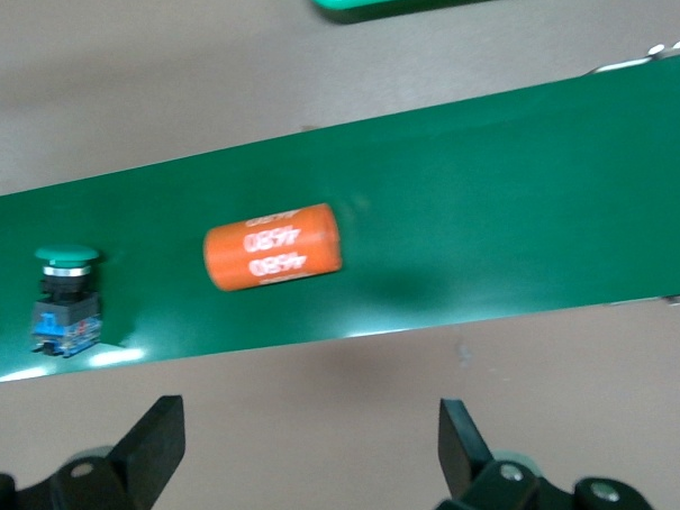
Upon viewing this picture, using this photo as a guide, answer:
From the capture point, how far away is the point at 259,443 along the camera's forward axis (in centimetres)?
42.2

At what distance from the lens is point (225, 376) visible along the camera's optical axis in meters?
0.414

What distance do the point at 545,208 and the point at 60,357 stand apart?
37.7 cm

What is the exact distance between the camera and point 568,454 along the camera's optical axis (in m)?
0.382

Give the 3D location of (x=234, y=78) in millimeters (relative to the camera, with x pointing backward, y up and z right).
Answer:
(-366, 150, -89)

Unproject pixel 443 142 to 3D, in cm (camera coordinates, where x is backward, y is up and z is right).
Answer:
(-28.4, 7.4, 6.8)

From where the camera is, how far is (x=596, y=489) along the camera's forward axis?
0.316 ft

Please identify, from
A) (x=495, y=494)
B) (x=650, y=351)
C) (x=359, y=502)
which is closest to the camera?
(x=495, y=494)

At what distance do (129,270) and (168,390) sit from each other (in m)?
0.155

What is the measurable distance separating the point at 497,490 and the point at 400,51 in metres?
0.328

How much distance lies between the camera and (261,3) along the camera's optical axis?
353 mm

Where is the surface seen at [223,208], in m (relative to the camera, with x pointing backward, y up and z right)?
(-0.310, 0.033, -0.083)

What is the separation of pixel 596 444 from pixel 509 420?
0.252 feet

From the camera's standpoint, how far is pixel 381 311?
30.6cm

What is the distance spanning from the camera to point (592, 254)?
0.927 feet

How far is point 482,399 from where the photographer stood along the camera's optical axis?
384 mm

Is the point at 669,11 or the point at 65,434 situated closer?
the point at 669,11

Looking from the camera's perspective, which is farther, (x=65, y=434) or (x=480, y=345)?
(x=65, y=434)

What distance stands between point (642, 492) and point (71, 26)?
64.7 cm

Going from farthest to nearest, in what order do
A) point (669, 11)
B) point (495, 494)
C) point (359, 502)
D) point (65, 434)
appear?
point (65, 434), point (359, 502), point (669, 11), point (495, 494)

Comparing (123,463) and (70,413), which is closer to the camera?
(123,463)

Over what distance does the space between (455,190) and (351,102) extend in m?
0.127

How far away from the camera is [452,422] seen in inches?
5.10
